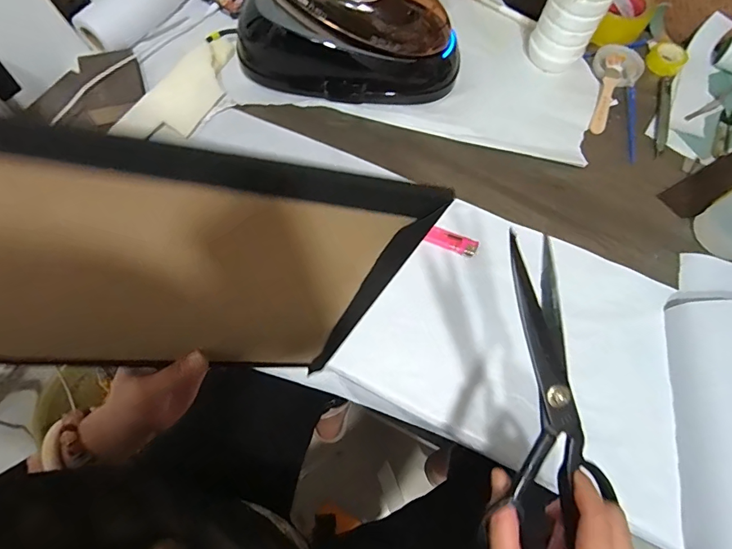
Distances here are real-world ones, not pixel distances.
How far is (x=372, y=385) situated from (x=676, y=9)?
744 mm

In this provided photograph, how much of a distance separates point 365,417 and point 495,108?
784mm

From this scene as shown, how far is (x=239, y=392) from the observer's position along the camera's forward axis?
1.776ft

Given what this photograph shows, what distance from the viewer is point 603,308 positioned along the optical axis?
1.588 ft

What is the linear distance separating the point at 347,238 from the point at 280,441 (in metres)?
0.444

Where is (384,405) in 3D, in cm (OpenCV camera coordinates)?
(2.2, 15.8, 51.3)

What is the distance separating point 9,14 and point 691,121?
90.1cm

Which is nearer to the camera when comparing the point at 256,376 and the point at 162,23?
the point at 256,376

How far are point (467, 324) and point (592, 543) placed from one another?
242mm

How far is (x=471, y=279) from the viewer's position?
1.630ft

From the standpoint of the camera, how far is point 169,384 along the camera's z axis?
34.5 centimetres

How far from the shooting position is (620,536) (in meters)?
0.272

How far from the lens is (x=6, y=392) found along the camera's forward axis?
0.779 meters

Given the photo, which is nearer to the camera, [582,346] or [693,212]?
[582,346]

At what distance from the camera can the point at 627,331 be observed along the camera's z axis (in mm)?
481

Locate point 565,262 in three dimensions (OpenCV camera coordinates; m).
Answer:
(0.234, -0.014, 0.499)

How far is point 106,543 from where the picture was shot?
0.245 m

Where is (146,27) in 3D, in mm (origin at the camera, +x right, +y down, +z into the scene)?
(-311, -350, 604)

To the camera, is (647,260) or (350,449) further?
(350,449)

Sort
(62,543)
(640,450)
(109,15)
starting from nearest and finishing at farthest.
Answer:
(62,543) < (640,450) < (109,15)

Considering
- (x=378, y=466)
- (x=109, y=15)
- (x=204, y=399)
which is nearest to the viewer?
(x=204, y=399)

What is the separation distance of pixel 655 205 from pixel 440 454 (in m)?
0.648

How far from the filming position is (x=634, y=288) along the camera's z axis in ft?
1.637
